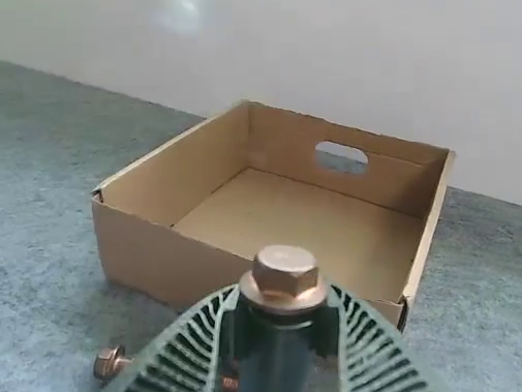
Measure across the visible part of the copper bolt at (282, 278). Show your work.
Physical size ~ 1.6 cm
Opposite edges: (282, 245), (282, 313)
Size in the image = 313 - 245 = 68 px
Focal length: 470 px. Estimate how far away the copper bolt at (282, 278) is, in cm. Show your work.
Depth = focal length * physical size / size in the image = 470 * 1.6 / 68 = 11.1 cm
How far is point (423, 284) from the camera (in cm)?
33.2
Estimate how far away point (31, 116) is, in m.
0.49
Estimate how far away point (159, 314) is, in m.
0.29
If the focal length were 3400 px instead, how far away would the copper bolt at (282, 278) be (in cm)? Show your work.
Depth = focal length * physical size / size in the image = 3400 * 1.6 / 68 = 80.0 cm
